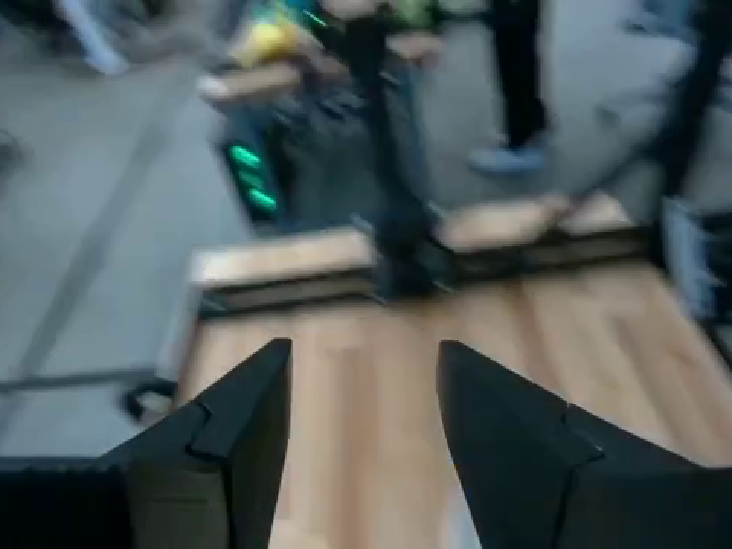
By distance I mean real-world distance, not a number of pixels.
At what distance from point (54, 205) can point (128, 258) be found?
3.496ft

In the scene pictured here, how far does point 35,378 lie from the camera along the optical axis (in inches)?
79.51

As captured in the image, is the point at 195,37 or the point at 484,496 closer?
the point at 484,496

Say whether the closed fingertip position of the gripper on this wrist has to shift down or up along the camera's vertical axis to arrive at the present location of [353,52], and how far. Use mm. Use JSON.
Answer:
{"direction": "up", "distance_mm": 299}

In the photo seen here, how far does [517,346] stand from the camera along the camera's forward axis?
27.71 inches

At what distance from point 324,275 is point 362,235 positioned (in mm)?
113

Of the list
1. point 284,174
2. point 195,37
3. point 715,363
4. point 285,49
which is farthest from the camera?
point 195,37

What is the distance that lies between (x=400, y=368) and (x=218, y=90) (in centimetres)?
128.9

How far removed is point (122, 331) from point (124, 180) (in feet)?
4.748

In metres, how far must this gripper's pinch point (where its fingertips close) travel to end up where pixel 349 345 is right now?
0.652

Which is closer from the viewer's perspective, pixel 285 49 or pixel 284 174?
pixel 285 49

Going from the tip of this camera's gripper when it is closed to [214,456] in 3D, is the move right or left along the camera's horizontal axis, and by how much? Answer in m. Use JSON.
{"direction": "left", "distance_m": 0.020}

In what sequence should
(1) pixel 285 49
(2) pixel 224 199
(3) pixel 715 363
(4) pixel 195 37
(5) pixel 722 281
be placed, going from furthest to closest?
1. (4) pixel 195 37
2. (2) pixel 224 199
3. (1) pixel 285 49
4. (5) pixel 722 281
5. (3) pixel 715 363

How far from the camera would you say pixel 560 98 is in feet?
9.302

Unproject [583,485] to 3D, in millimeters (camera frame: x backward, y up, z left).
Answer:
(-59, -25, -25)

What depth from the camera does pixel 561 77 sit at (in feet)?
9.882

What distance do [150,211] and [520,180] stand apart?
2.053 meters

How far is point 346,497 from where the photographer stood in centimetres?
59.2

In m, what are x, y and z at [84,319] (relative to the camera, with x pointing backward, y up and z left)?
(-2.240, -0.214, 1.339)

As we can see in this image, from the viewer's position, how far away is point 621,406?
24.34 inches

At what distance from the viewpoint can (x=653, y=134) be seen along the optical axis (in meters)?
0.638

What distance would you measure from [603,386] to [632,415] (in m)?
0.047

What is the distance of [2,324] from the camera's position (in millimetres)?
2319

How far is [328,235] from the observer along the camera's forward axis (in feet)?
3.062

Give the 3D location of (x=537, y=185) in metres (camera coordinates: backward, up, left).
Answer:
(-2.345, 0.411, -0.785)

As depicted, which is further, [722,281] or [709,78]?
[722,281]

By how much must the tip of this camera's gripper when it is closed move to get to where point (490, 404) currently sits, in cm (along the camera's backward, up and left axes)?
(2.8, -0.1, -1.8)
